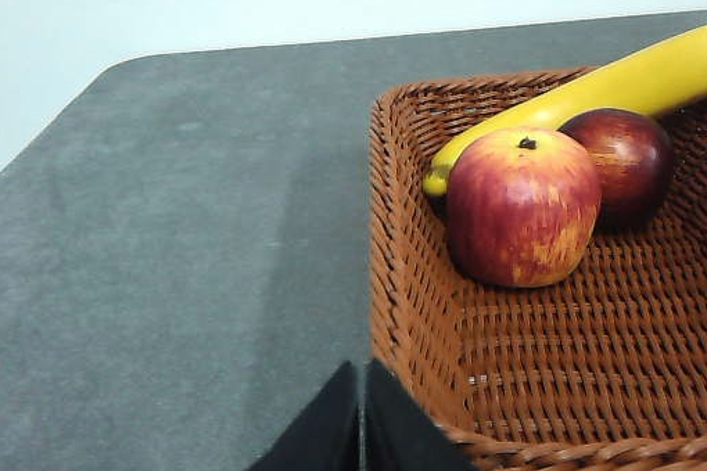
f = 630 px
Would nudging the camera leftward bring the banana closer to the middle of the view?
(A) yes
(B) no
(B) no
Moving your eyes upward from the bottom of the picture, which do you hit first: the banana or the red-yellow apple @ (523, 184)?
(A) the banana
(B) the red-yellow apple
(B) the red-yellow apple
A point further along the ray from the red-yellow apple past the banana lies on which side of the banana, left or right?
(A) left
(B) right
(B) right
Trimming the image from the top edge downward, which of the banana or the red-yellow apple stays visible longer?
(A) the red-yellow apple
(B) the banana
(A) the red-yellow apple
